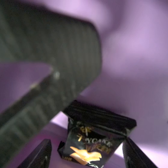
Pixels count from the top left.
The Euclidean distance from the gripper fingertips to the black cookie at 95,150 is 0.3 inches.
